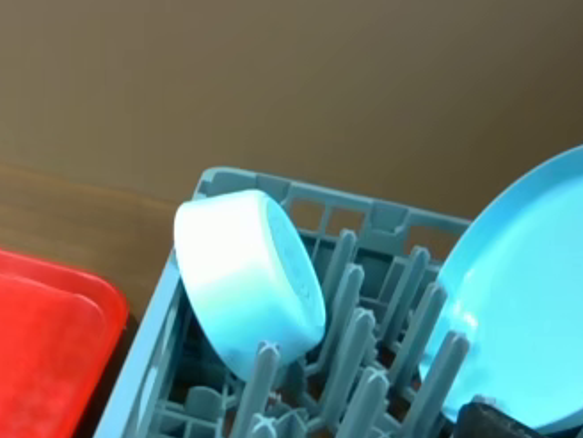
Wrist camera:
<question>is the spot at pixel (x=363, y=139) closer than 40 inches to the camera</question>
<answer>Yes.</answer>
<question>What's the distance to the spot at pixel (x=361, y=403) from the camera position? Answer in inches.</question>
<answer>The depth is 11.3 inches.</answer>
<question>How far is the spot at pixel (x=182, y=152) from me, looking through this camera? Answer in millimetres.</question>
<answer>I'd say 605 millimetres.</answer>
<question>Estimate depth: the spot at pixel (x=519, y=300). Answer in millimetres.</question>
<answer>About 404 millimetres from the camera.</answer>
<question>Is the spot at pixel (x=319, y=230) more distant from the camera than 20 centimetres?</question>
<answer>Yes.</answer>
